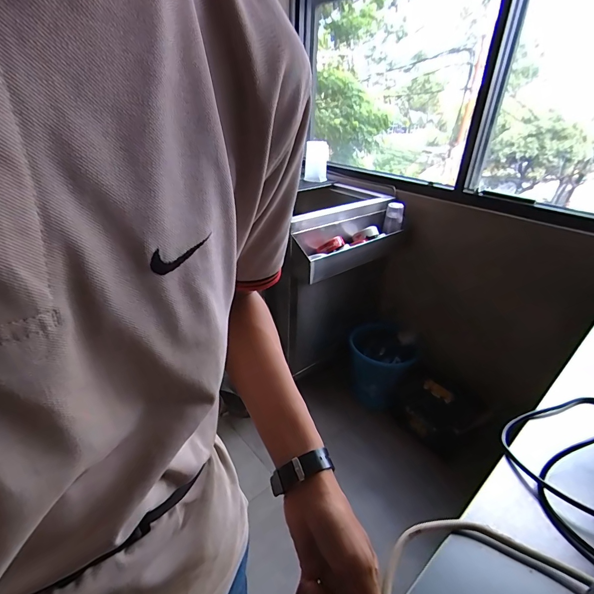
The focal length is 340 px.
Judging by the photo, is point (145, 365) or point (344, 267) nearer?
point (145, 365)

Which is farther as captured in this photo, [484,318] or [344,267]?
[484,318]

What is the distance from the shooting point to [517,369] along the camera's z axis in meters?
1.279

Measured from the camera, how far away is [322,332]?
1848mm

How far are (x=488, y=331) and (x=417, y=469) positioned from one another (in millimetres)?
634

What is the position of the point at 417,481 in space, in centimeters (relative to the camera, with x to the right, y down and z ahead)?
(48.4, 73.6, 133.9)

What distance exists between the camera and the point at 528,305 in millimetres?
1227

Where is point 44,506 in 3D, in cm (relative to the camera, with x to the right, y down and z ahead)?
(-13.2, 11.0, 17.9)

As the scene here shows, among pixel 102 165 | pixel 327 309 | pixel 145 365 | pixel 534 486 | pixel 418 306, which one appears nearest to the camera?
pixel 102 165

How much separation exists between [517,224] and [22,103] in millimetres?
1360

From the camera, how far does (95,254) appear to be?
162 mm

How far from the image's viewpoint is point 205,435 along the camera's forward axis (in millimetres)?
311

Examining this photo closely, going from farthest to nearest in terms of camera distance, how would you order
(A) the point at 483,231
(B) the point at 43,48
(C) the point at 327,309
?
1. (C) the point at 327,309
2. (A) the point at 483,231
3. (B) the point at 43,48

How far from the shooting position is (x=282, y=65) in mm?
207

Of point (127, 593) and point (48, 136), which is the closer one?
point (48, 136)

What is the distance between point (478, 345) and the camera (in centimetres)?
141.7

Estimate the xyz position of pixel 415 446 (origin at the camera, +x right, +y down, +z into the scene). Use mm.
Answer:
(498, 627, 1405)

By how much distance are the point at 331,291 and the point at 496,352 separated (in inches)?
32.47

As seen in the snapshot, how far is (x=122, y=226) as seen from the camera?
168 millimetres

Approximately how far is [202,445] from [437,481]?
4.285 feet

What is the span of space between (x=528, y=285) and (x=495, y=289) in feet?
0.415

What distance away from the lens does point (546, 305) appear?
116.3cm

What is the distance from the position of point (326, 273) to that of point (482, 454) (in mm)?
841
